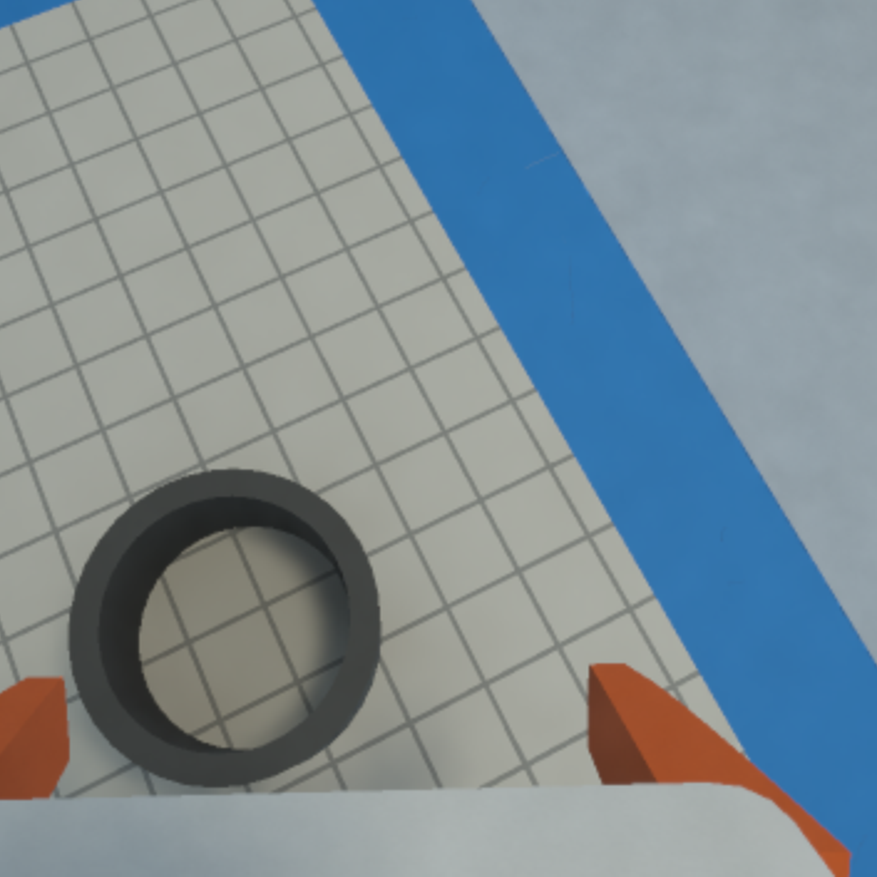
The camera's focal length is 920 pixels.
(1) fingers -> the spot at pixel (604, 453): lateral, vertical, depth? No need to be exact. Don't use digits.
Solution: ten centimetres right, one centimetre up and seventeen centimetres forward
(2) How deep is the roll of tape @ (127, 595) relative to the fingertips, in the gripper's pointing direction? No need to be exact. Don't use digits.
Solution: twelve centimetres
(3) For alignment with the roll of tape @ (127, 595), what lateral step should the arm take? No need to be exact. Don't use digits.
Solution: seven centimetres left
(4) Tell me how much farther the gripper must advance to line up with the spot at pixel (438, 50). No need to be exact. Don't use digits.
Solution: twenty-six centimetres
(5) So is the spot at pixel (58, 423) left of the fingers, or right of them?
Solution: left
(6) Determine the lateral and vertical displacement of the end effector required to align it with the spot at pixel (438, 50) in the gripper frame. No need to be exact. Don't use digits.
Solution: four centimetres right and seventeen centimetres up
(7) What vertical offset, in the gripper frame, lies between the spot at pixel (58, 423) and the gripper's approach axis? No need to be exact. Don't use digits.
Solution: two centimetres up
